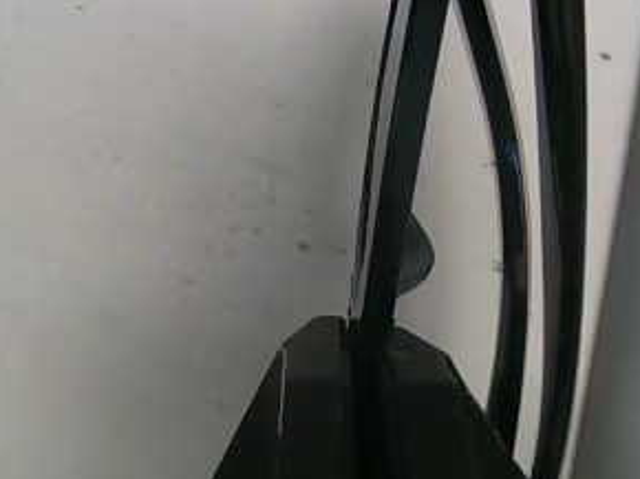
Given 9 centimetres, is the surface at <484, 343> nearer the camera than that?
no

Given 9.5 centimetres, is the surface at <462, 235> nearer the camera than that?
no

Given 9 centimetres, is the surface at <73, 98> nearer the camera than that?
no

Given 10 centimetres, is the surface at <338, 58> nearer the camera than that?
no

Given 30 centimetres, is the surface at <446, 56> nearer the camera than that?
yes

Given 8.8 centimetres, is the surface at <228, 195> nearer the camera than that?
no

